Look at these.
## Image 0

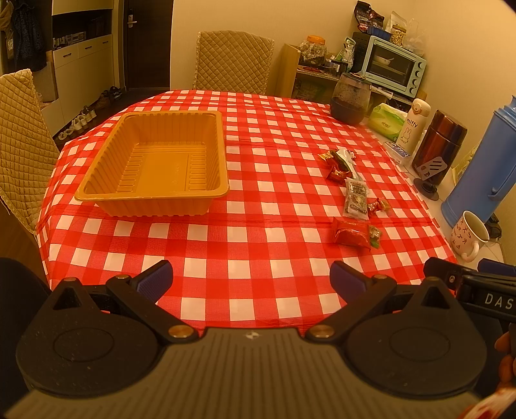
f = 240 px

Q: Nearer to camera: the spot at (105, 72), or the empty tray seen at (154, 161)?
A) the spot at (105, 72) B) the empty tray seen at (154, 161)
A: B)
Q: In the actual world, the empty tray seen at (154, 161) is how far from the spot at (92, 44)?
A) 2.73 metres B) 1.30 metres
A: A)
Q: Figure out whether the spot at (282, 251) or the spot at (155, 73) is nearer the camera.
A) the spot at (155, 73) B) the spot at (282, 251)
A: B)
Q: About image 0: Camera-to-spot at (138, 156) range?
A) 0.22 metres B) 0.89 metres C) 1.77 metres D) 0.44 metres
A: D)
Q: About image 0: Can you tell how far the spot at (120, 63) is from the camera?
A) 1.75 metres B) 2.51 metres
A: B)
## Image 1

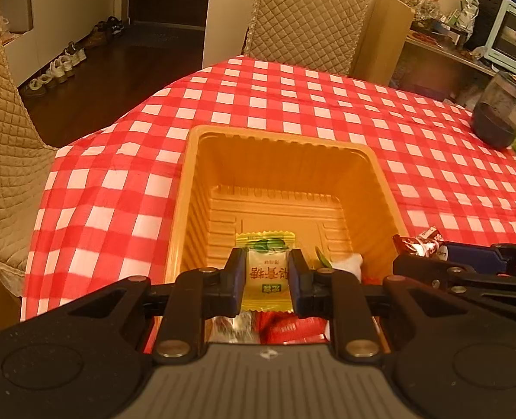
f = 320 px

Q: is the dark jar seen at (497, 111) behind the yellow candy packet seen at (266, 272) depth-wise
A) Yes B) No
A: A)
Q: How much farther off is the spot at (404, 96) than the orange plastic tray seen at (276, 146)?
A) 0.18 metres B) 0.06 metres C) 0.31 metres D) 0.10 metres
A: C)
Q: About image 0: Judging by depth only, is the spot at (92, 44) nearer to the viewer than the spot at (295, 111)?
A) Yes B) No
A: B)
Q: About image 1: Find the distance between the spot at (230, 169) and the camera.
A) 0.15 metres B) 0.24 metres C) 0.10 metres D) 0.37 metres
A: D)
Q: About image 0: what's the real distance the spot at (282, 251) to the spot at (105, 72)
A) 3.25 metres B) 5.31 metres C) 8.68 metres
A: A)
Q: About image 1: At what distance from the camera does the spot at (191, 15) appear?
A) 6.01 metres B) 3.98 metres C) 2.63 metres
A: C)
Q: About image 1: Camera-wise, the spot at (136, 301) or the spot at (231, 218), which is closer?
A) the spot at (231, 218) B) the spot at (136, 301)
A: B)
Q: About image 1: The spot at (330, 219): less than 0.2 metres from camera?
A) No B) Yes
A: A)
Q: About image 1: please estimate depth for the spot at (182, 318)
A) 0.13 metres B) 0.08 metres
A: B)
